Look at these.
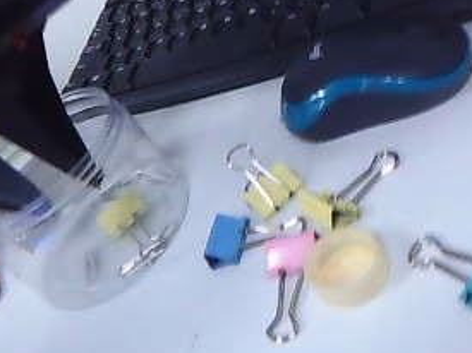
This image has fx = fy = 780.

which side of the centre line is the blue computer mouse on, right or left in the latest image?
right
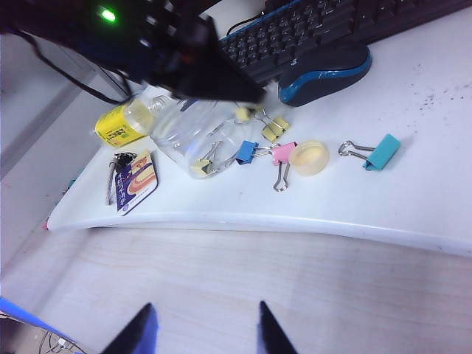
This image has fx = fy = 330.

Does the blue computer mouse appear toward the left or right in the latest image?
right
